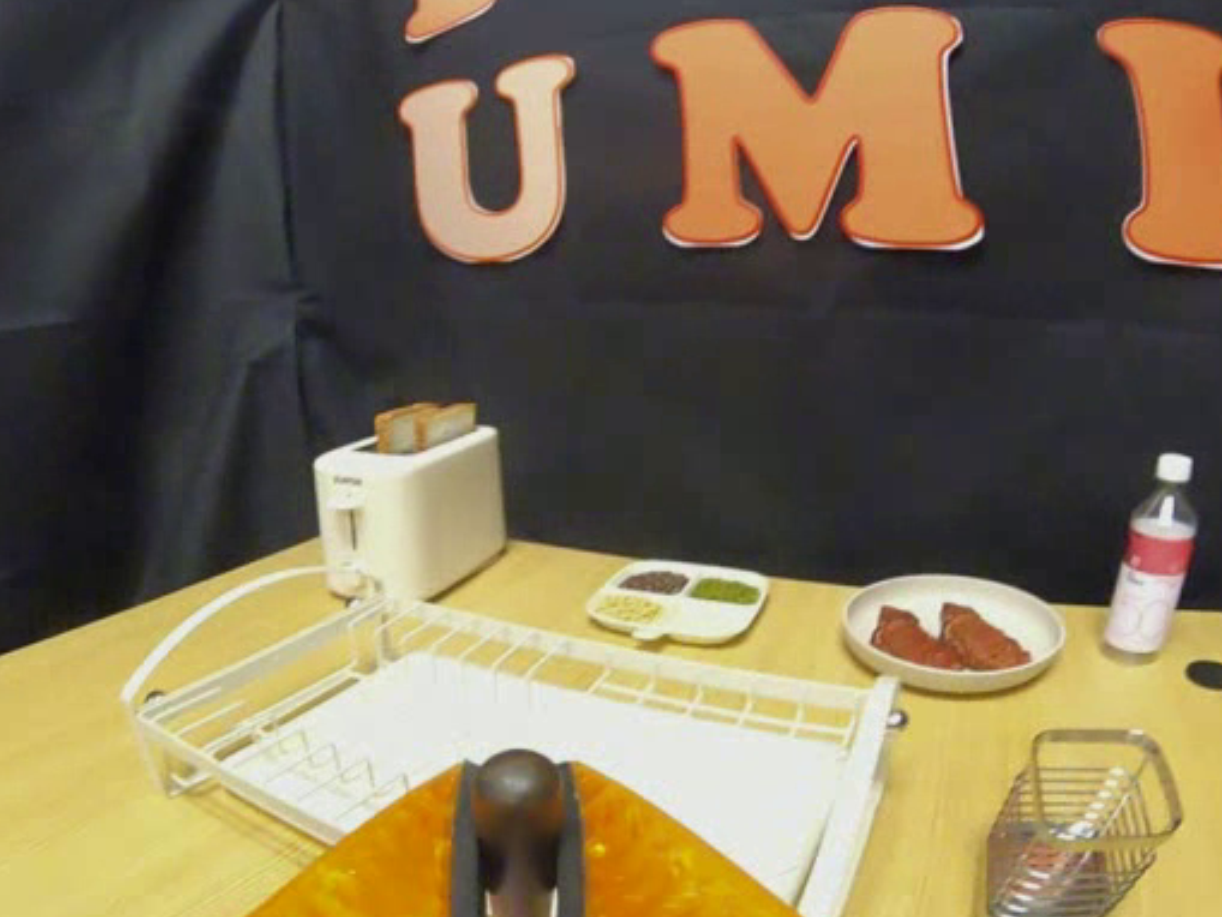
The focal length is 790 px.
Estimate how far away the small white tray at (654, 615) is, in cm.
71.7
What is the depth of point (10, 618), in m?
0.864
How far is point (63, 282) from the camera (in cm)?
88.2
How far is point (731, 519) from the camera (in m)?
0.856
